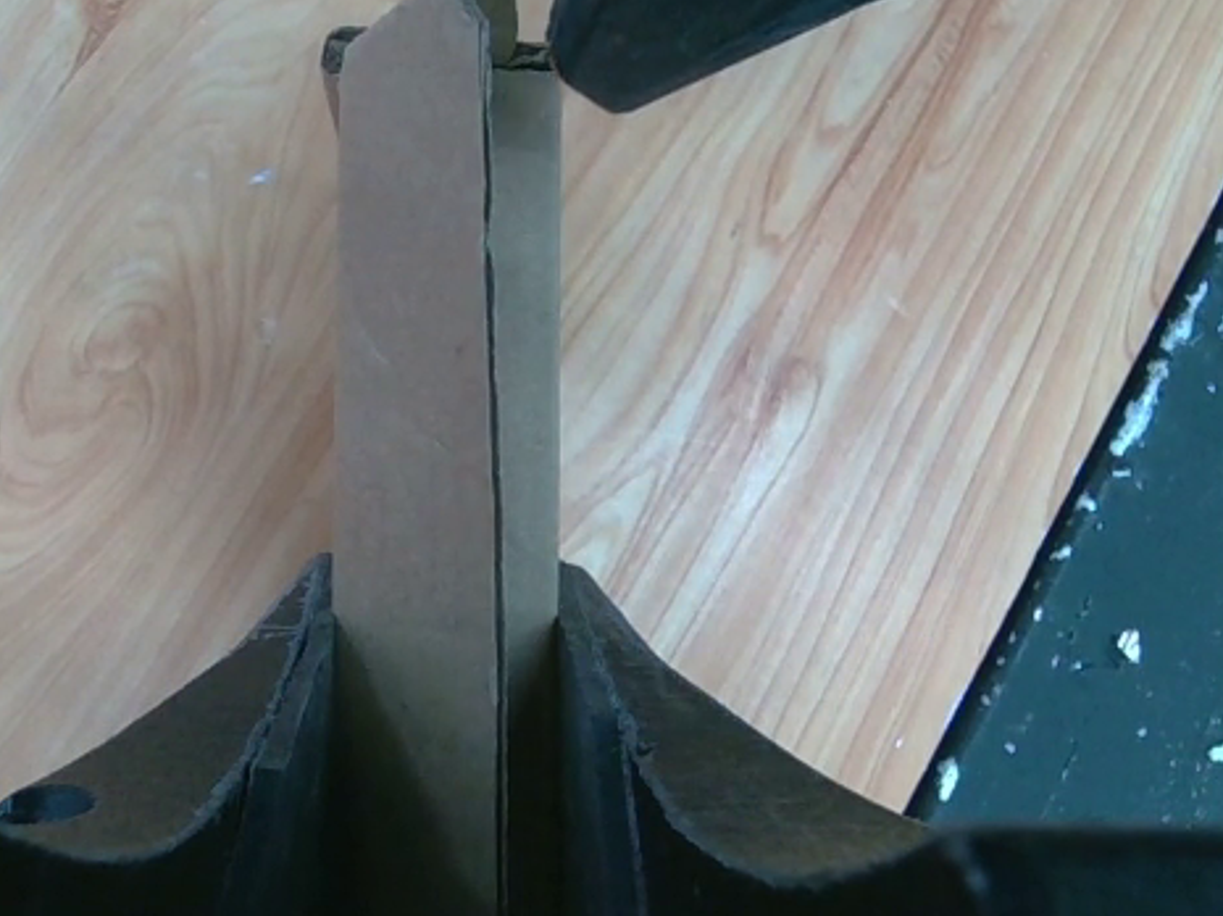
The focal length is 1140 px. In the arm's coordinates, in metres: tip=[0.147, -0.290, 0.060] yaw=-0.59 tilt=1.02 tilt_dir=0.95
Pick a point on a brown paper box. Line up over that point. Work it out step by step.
Brown paper box: pixel (443, 93)
Where the gripper would land: (448, 586)
Offset right in the picture ~ -0.004 m
Offset up in the picture ~ 0.049 m
Picture right, in the arm's axes = (cos(yaw), sin(yaw)) = (cos(-0.59), sin(-0.59)) = (0.831, -0.556)
Picture up, in the arm's axes = (-sin(yaw), cos(yaw)) = (0.556, 0.831)
Move = offset right * picture right + offset up * picture up = -0.004 * (0.831, -0.556) + 0.049 * (0.556, 0.831) = (0.024, 0.043) m
Target = tip + move = (0.147, -0.290) + (0.024, 0.043) = (0.171, -0.247) m
Length of the move = sqrt(0.024**2 + 0.043**2) = 0.049 m
Lined up to begin with (within 0.02 m)? 0.049 >= 0.02, so no
